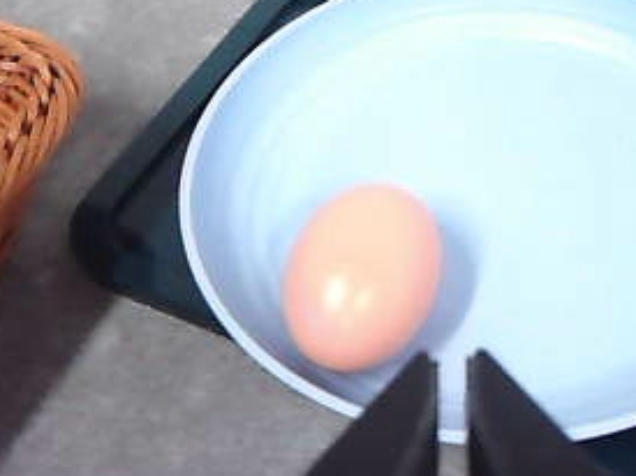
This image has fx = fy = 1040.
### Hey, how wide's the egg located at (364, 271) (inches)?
The egg located at (364, 271) is approximately 1.7 inches in width.

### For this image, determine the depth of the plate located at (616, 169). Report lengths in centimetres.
Seen from the camera, the plate located at (616, 169) lies at a depth of 35.5 centimetres.

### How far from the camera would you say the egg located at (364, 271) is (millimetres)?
Relative to the camera, the egg located at (364, 271) sits at a depth of 288 millimetres.

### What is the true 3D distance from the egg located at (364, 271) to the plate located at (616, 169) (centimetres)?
The egg located at (364, 271) and the plate located at (616, 169) are 10.7 centimetres apart.

